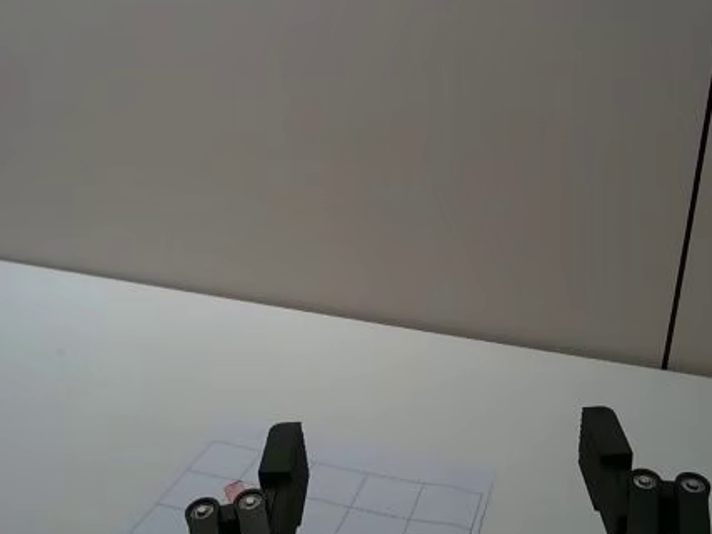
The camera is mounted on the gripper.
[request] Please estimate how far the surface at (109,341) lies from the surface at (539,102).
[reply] My estimate is 0.424 m.
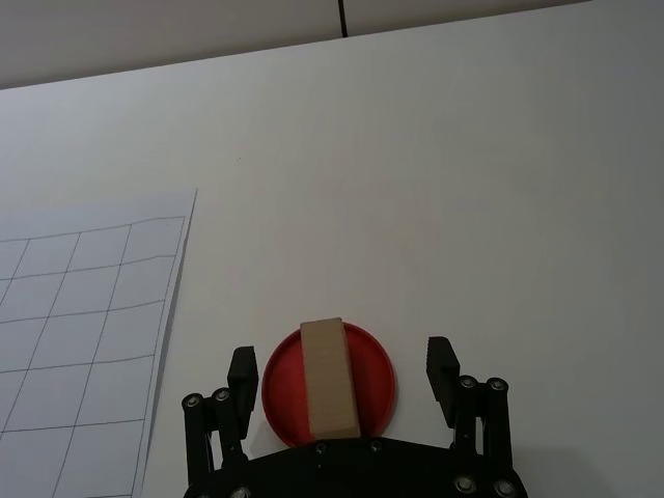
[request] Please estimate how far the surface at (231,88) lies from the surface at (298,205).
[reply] My estimate is 0.147 m.
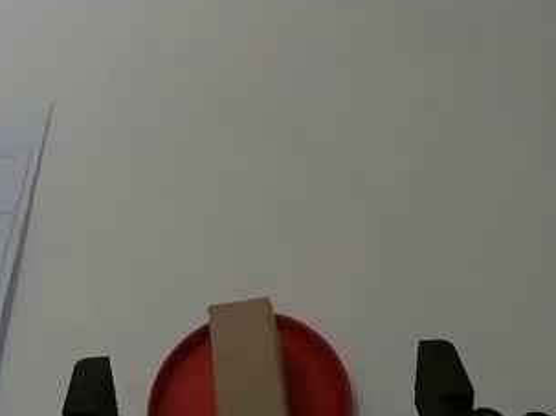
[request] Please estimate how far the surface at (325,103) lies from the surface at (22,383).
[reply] My estimate is 0.164 m.
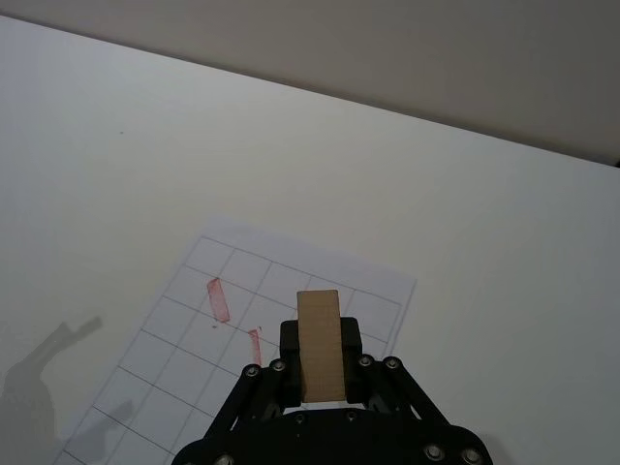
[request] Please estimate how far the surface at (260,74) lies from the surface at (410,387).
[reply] My estimate is 0.430 m.
